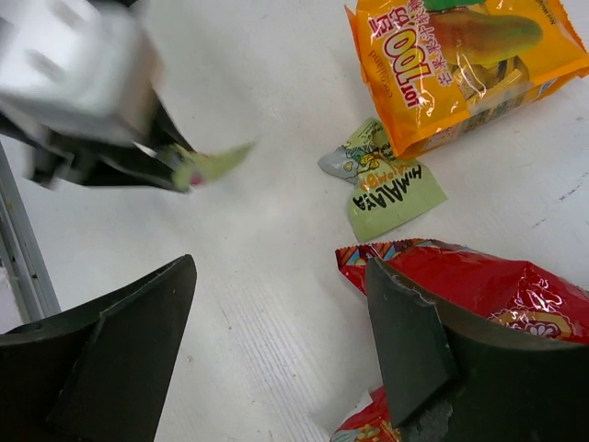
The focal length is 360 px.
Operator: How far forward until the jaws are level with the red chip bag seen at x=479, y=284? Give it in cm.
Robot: 3.5 cm
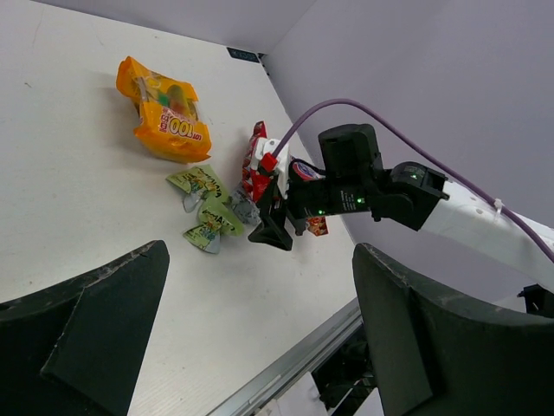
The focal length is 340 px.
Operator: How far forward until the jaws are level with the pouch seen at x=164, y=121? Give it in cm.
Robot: 34.4 cm
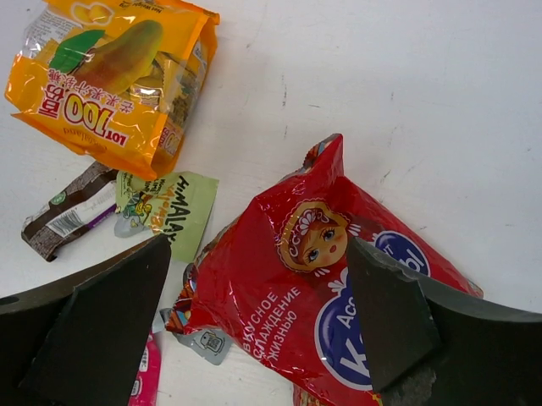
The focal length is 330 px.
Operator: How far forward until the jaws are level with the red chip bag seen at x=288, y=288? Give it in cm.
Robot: 2.4 cm
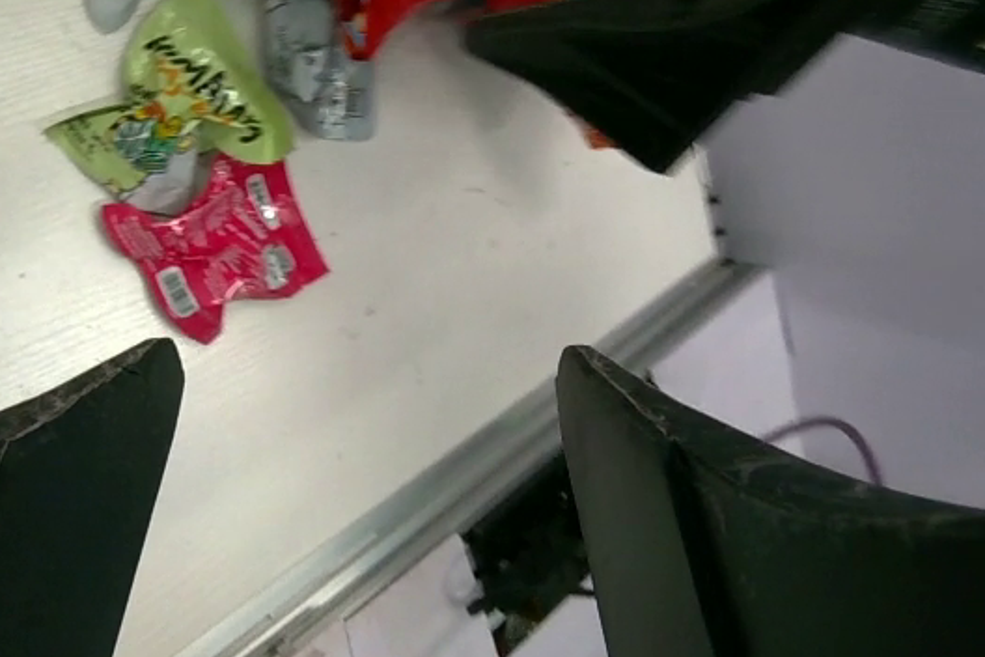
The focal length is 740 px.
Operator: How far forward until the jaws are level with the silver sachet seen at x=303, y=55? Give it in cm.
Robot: 21.1 cm
